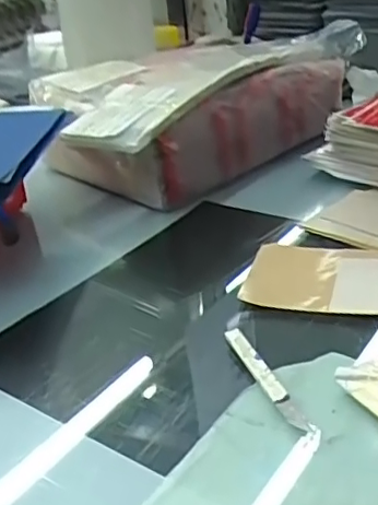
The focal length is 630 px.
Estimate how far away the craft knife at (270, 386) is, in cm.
39.5
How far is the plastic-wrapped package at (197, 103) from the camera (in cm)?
72.9
